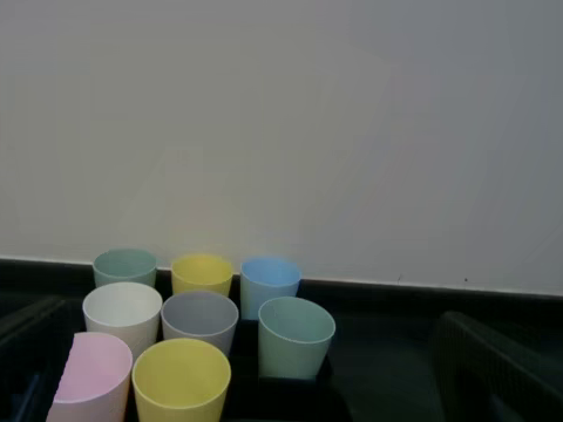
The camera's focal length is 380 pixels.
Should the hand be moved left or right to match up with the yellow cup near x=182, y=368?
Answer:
left
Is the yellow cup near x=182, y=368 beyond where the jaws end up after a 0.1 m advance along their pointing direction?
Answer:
yep
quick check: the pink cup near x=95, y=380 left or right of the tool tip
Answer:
left
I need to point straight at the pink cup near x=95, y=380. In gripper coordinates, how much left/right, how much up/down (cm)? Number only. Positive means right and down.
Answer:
[-12.6, 19.7]
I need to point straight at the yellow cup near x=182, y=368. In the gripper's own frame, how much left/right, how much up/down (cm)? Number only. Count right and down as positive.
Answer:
[-5.3, 18.9]
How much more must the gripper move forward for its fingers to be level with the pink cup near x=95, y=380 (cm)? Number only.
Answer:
14.4
